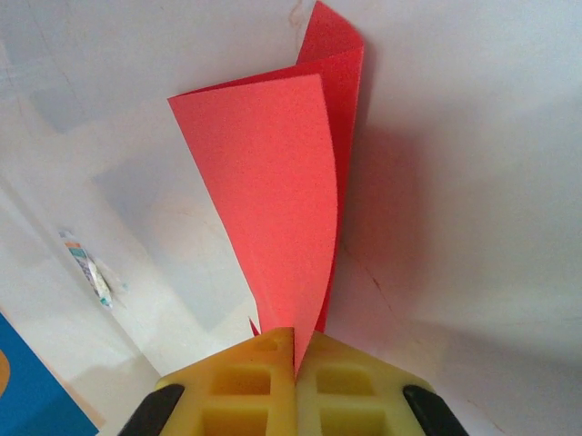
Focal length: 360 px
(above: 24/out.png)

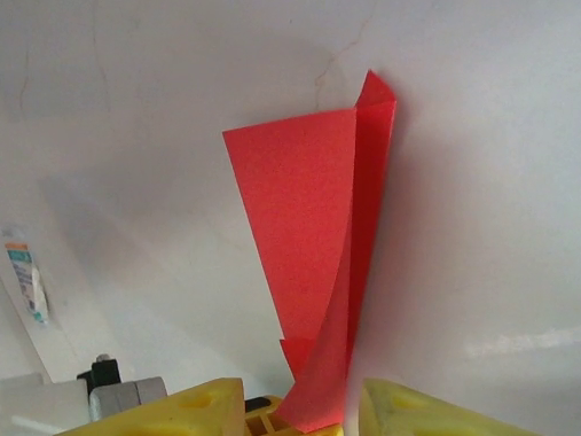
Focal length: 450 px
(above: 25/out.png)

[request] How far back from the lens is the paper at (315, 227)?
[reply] It's 17.9 cm away.
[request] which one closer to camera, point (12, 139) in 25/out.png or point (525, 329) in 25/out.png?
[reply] I'd say point (525, 329) in 25/out.png.
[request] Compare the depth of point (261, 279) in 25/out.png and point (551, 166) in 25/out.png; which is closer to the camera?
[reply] Looks like point (551, 166) in 25/out.png.
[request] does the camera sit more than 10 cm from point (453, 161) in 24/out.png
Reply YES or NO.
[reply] NO
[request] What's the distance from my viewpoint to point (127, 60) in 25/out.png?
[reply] Estimated at 24.7 cm.
